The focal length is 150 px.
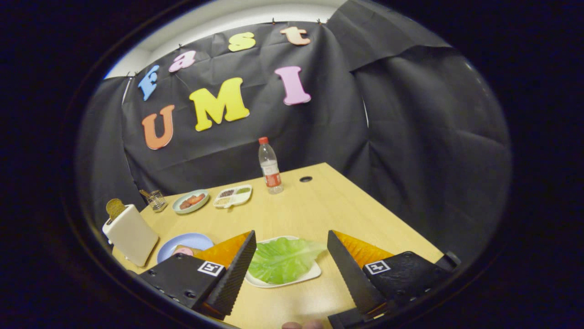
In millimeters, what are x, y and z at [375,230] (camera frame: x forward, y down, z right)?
(256, 158, 172)

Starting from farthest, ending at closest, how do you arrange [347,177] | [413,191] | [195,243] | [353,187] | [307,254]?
[347,177]
[413,191]
[353,187]
[195,243]
[307,254]

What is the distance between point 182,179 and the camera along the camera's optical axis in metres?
0.753

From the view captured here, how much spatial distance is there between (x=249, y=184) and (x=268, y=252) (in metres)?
0.454

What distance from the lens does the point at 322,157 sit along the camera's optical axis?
95.1 cm

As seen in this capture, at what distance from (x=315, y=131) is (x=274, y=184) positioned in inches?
20.99

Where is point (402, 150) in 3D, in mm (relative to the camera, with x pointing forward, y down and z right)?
(633, -101, 571)

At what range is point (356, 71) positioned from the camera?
2.310ft

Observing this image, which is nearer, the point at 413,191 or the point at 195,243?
the point at 195,243

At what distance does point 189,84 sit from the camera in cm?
61.4

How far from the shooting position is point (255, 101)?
0.772 metres

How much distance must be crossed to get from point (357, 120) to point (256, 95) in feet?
2.169

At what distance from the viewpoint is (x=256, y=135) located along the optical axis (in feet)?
2.703

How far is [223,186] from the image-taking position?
682mm

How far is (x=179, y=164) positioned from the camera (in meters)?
0.729

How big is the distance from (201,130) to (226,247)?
2.925 ft

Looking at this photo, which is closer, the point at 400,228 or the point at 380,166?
the point at 400,228

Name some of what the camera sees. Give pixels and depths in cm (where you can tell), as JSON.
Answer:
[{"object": "green lettuce leaf", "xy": [283, 259], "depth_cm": 21.7}, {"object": "divided white dish", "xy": [232, 195], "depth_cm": 54.5}, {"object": "cream toaster", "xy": [131, 233]}, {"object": "blue plate", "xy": [189, 241], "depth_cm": 27.9}, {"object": "small glass jar", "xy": [158, 200]}, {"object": "water bottle", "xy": [270, 166]}]
